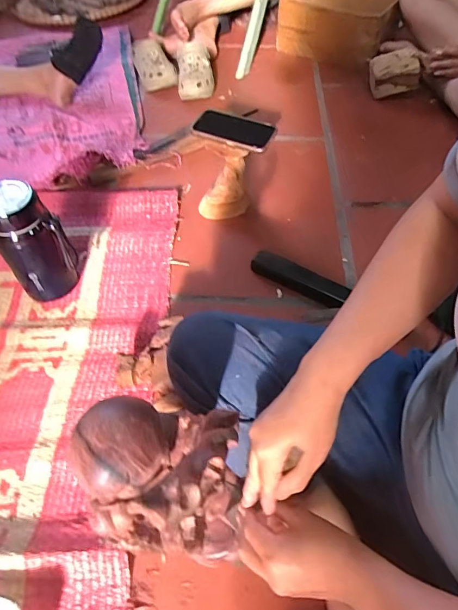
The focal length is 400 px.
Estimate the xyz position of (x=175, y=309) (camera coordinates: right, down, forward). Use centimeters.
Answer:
(-9.6, 0.7, 73.1)

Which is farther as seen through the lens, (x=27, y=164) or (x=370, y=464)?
(x=27, y=164)

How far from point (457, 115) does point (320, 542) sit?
1.071 metres

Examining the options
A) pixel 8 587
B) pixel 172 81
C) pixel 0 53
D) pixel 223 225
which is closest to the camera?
pixel 8 587

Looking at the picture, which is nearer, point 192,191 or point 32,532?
point 32,532

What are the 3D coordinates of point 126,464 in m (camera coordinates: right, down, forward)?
(-0.050, 0.078, 0.198)

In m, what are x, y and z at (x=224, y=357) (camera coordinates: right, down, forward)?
(-0.005, 0.059, 0.454)

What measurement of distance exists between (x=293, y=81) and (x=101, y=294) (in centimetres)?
90.3

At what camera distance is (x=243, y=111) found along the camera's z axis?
3.491 feet

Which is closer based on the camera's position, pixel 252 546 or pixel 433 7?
pixel 252 546

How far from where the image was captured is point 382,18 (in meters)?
1.109

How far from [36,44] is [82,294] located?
35.71 inches

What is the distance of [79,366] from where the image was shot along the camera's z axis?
66.3cm

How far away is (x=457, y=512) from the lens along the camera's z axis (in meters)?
0.317

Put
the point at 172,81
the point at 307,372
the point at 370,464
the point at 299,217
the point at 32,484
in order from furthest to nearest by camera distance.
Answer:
the point at 172,81
the point at 299,217
the point at 32,484
the point at 370,464
the point at 307,372

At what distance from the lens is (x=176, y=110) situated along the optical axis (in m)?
1.123

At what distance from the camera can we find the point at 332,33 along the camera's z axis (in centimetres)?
119.3

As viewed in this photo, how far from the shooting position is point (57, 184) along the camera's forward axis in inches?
35.16

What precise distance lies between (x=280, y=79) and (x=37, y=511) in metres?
1.218

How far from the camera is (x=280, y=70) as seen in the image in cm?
121.8

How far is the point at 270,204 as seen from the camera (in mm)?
900

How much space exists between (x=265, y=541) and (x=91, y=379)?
39.4 cm

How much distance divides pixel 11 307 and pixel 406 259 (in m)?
0.662
